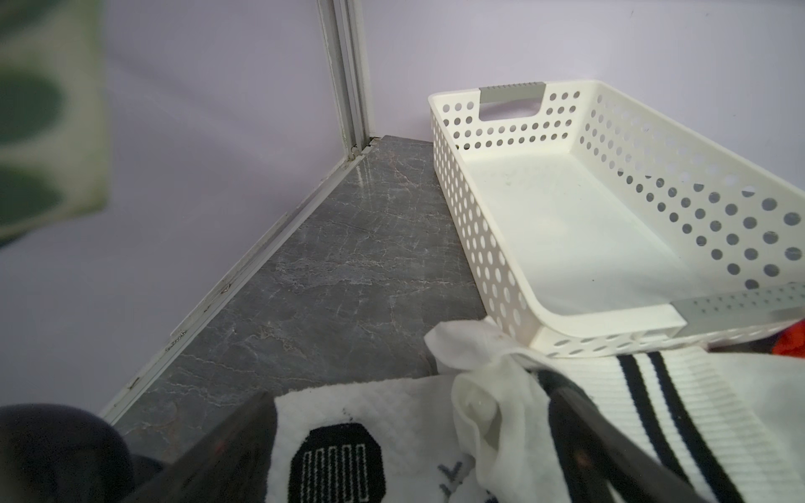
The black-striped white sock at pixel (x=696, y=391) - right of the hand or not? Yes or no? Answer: yes
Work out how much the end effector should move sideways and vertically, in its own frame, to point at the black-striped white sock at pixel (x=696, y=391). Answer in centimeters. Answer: right 16.4 cm, then down 5.2 cm
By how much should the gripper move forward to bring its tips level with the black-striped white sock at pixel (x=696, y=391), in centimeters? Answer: 4.6 cm
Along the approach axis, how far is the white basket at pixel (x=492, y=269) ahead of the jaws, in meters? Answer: 0.096 m
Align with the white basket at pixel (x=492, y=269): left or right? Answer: right
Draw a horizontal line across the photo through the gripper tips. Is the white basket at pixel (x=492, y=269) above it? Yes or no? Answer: yes
